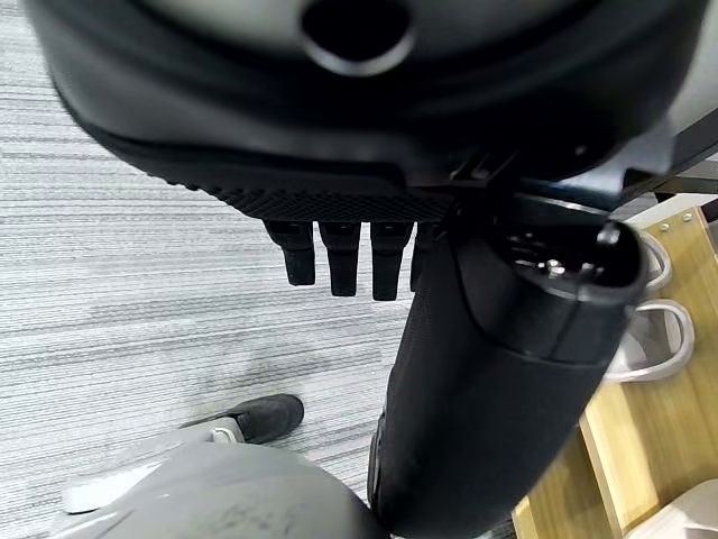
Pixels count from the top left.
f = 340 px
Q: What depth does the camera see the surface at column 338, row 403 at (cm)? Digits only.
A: 52.8
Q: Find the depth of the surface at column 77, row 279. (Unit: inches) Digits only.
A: 17.9
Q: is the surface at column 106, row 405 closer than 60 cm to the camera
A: yes
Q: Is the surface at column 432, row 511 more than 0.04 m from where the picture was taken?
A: yes
